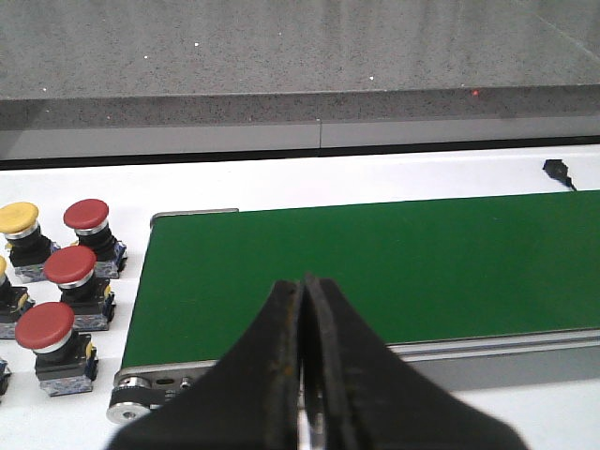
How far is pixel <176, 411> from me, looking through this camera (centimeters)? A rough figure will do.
6 cm
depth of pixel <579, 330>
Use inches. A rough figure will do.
13 in
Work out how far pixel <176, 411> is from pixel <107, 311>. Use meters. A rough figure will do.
0.38 m
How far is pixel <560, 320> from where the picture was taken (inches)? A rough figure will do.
13 in
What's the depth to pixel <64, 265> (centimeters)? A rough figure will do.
36 cm
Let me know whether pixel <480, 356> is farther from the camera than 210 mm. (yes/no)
Yes
